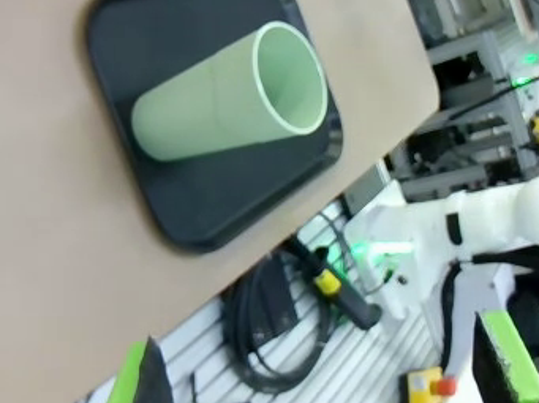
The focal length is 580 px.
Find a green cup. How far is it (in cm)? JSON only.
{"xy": [256, 90], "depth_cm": 39.4}
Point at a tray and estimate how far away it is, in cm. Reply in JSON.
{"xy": [152, 30], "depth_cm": 54.7}
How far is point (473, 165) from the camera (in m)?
2.512
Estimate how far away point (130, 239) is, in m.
0.471
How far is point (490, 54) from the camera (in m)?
2.085
